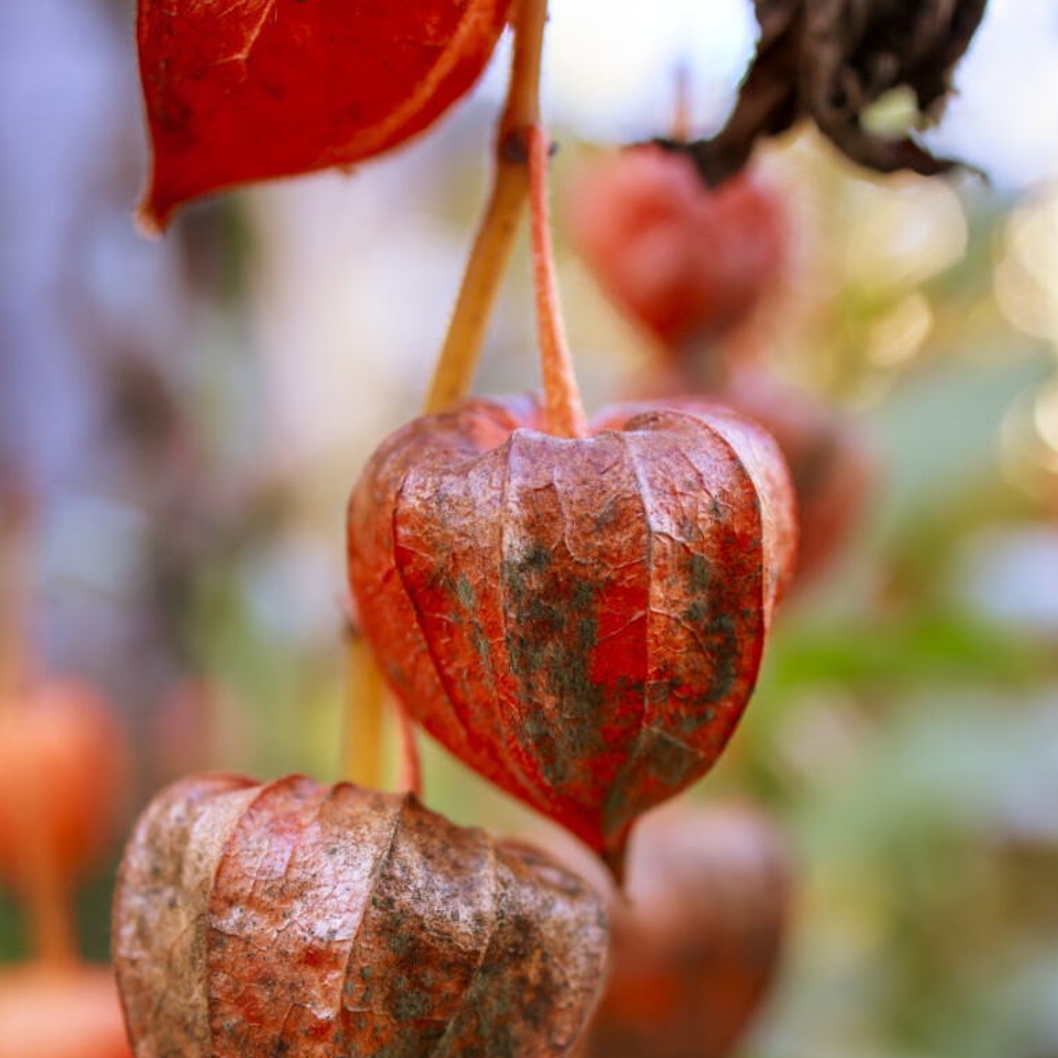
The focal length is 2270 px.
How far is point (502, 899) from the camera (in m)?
0.21
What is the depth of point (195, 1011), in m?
0.21
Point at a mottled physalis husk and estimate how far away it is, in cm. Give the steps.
Position in the image: (340, 996)
Opposite edges: (114, 949), (571, 1043)
Apparent span = √((571 - 114)² + (1043 - 949)²) = 467 px
True span ≈ 4.3 cm
Depth = focal length · true span / apparent span = 2270 · 4.3 / 467 = 20.9 cm
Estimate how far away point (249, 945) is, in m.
0.21
